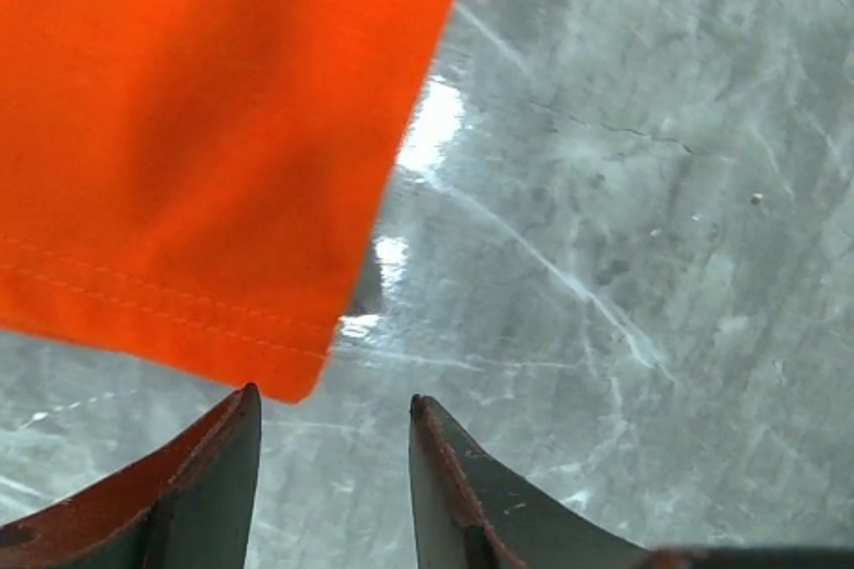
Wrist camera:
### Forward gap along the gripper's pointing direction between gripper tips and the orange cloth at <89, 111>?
0.043 metres

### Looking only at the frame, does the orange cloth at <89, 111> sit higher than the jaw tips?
yes

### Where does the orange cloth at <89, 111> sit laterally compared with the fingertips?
0.049 metres to the left

